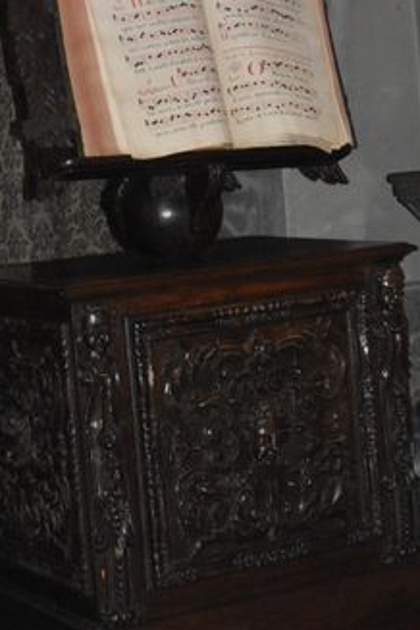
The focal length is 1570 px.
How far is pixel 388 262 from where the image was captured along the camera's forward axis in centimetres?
323

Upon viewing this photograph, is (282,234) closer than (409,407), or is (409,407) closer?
(409,407)

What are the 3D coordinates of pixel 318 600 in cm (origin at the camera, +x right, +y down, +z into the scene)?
(22, 57, 320)

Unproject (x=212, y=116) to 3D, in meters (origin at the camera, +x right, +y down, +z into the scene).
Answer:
(0.01, -0.37, 2.90)

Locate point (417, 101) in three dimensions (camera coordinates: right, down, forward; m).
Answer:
(0.77, -0.79, 5.75)

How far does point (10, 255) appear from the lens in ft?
18.9

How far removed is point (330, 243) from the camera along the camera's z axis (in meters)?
3.33

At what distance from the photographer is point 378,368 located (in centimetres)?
325

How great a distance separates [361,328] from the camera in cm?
323

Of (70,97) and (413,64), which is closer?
(70,97)

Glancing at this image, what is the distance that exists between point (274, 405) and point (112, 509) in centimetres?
40

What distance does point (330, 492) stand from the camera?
10.6 feet

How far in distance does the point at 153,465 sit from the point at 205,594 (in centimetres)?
28

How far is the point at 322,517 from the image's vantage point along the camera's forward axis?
10.5 feet

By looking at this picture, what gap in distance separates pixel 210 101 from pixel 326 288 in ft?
1.63

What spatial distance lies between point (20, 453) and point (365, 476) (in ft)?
2.32

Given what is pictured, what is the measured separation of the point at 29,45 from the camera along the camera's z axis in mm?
2984

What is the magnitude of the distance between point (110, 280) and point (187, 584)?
2.03 feet

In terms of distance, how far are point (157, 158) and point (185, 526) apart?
72 centimetres

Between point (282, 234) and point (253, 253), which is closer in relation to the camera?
point (253, 253)

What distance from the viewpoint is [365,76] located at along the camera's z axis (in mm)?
5637
